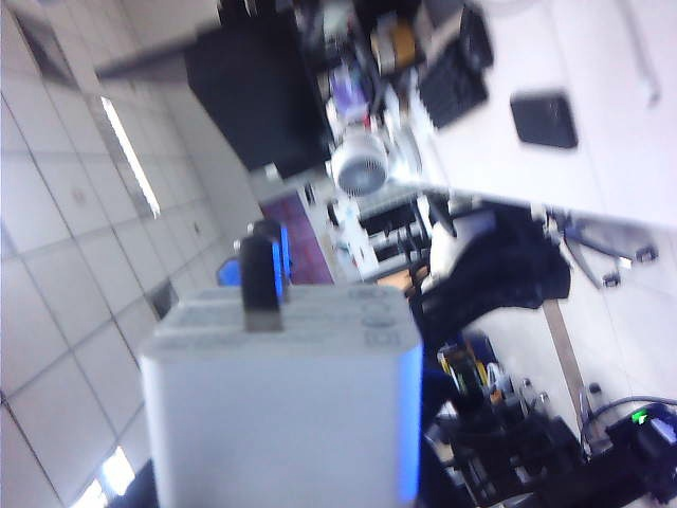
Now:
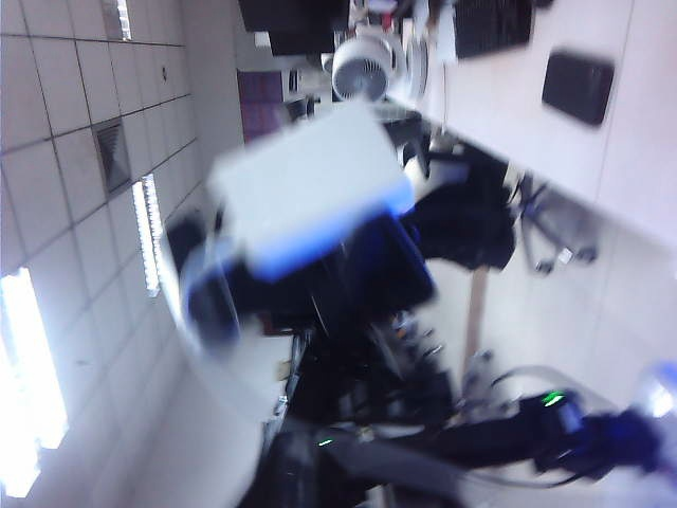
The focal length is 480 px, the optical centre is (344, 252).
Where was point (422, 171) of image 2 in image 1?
[449, 234]
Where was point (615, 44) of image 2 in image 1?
[559, 78]
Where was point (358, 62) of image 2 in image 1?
[353, 163]
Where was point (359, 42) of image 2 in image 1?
[348, 145]
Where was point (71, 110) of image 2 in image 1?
[124, 290]
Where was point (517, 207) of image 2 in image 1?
[557, 233]
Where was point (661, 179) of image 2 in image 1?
[651, 177]
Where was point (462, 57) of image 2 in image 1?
[440, 127]
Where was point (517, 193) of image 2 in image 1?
[550, 220]
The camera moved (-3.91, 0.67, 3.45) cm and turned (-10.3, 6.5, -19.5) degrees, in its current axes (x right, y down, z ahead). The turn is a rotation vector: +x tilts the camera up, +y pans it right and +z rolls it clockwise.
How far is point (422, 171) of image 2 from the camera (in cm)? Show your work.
Match in image 1: (449, 234)
Lens distortion: small
Without the rotation = (449, 234) rotated by (10.3, -6.5, 19.5) degrees = (410, 176)
Parallax in x = 410 − 422 = -12 px
Pixels from centre = 410 − 344 = 66 px
Depth = (focal length × move right − pixels from centre × move ahead) / parallax = (480 × (-3.91) − 66 × 3.45) / (-12) = (-1876.8 − 227.7) / (-12) = -2104.5 / (-12) = 175.4 cm
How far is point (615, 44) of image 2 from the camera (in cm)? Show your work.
Match in image 1: (559, 78)
Lens distortion: small
Without the rotation = (559, 78) rotated by (10.3, -6.5, 19.5) degrees = (570, 64)
Parallax in x = 570 − 615 = -45 px
Pixels from centre = 570 − 344 = 226 px
Depth = (focal length × move right − pixels from centre × move ahead) / parallax = (480 × (-3.91) − 226 × 3.45) / (-45) = (-1876.8 − 779.7) / (-45) = -2656.5 / (-45) = 59.0 cm
